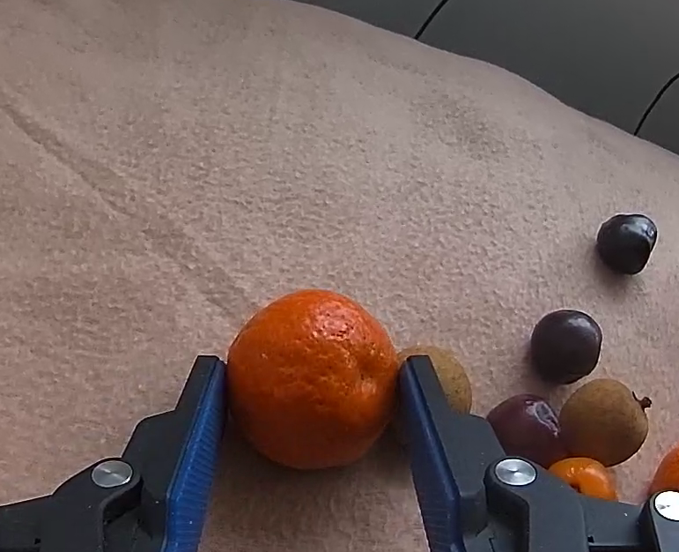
the point at 607,18 camera range - 15 in
depth to the point at 526,268 - 8 in
farther-by the point at 581,124 vs the point at 664,326 - 3 in
distant one of the point at 313,505, the point at 425,107 - The point at 425,107
